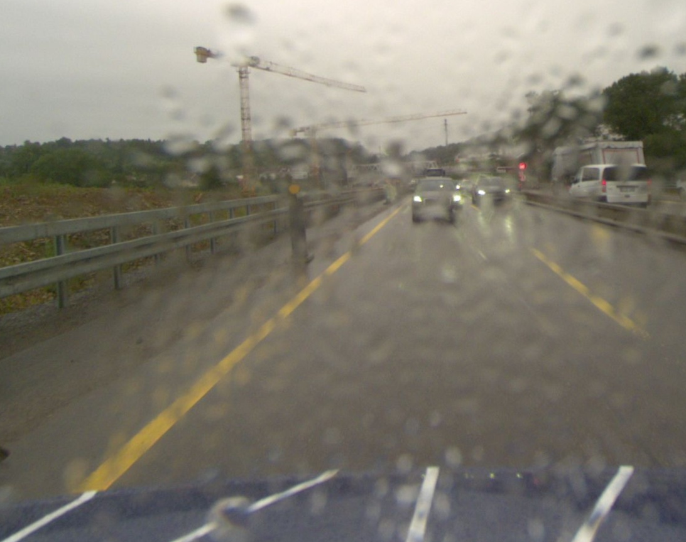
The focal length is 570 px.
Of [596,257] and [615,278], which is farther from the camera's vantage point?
[596,257]

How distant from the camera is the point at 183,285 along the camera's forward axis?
10.4 metres

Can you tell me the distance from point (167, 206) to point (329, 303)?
20.7 m

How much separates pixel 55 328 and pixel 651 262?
30.1 feet

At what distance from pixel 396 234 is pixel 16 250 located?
1052cm

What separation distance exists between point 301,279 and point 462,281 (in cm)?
268

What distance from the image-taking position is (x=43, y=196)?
825 inches

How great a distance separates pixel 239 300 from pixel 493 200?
22.8 metres

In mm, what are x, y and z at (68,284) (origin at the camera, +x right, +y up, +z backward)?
(-3239, -99, -7728)

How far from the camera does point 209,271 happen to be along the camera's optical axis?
38.5ft

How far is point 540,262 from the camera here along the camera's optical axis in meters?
10.3

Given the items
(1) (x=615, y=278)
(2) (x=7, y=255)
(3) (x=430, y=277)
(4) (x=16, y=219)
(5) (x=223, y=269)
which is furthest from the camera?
(4) (x=16, y=219)

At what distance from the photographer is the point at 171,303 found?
879 cm

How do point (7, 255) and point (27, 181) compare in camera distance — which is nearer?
point (7, 255)

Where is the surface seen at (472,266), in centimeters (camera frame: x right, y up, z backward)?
(244, 7, -1037)

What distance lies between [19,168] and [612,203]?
1892 cm

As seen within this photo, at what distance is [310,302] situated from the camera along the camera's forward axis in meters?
8.22

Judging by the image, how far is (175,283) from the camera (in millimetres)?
10596

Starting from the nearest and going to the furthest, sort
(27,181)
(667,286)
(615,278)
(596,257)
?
(667,286) → (615,278) → (596,257) → (27,181)

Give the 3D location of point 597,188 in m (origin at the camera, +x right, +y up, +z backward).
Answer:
(9.35, 2.93, -19.54)

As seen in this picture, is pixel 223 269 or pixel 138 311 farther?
pixel 223 269

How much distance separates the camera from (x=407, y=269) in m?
10.2

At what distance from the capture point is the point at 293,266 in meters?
11.1
